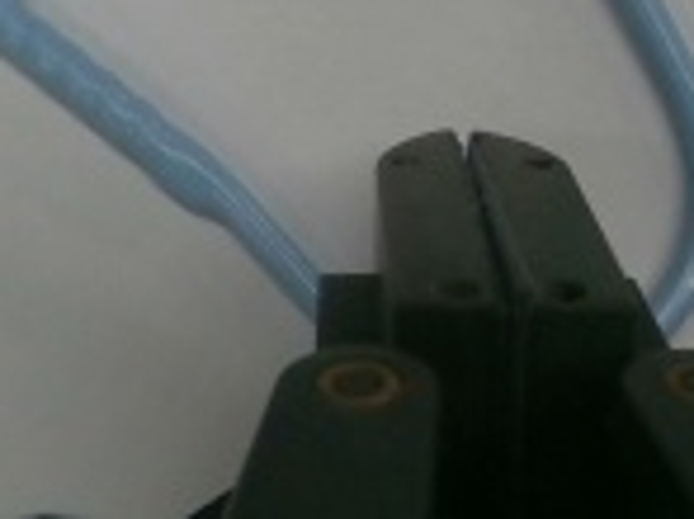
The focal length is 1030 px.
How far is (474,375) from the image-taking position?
0.247ft

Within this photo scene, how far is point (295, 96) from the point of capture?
0.117 meters

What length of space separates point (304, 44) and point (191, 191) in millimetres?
21

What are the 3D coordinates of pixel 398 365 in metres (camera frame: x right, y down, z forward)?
(0.004, 0.007, 0.072)

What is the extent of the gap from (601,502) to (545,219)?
2.2cm

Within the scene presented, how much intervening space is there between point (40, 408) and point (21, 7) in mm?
46

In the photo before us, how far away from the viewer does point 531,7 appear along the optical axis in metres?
0.115

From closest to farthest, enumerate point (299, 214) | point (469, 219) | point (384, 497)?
point (384, 497) < point (469, 219) < point (299, 214)

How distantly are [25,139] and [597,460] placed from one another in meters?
0.076

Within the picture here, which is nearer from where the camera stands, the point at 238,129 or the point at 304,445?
the point at 304,445

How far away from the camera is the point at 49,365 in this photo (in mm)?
116

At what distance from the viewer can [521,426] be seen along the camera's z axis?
0.075 metres

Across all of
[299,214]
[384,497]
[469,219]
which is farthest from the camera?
[299,214]

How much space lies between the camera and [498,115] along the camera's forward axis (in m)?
0.115

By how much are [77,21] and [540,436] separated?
0.076 meters

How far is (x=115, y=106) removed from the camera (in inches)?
4.60

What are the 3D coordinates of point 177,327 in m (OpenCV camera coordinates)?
(-0.019, 0.007, 0.115)

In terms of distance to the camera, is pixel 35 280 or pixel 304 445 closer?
pixel 304 445

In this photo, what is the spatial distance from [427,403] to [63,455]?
6.0cm

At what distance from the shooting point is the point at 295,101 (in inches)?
4.59

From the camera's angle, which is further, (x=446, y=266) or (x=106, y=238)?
(x=106, y=238)

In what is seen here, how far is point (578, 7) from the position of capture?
11.5 centimetres

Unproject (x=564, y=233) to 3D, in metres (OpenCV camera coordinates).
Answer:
(0.017, -0.002, 0.082)
